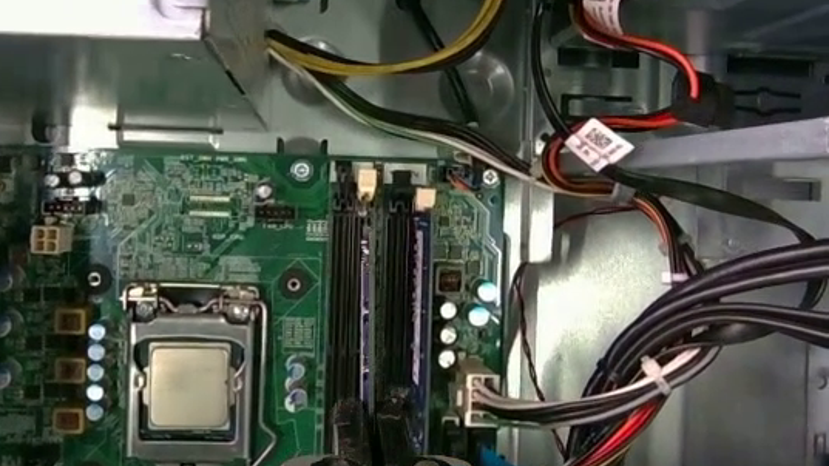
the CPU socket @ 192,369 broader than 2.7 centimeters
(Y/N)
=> Y
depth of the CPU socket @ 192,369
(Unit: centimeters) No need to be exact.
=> 23 centimeters
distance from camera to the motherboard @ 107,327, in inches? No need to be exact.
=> 9 inches
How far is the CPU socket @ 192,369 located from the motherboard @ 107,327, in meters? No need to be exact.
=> 0.04 meters
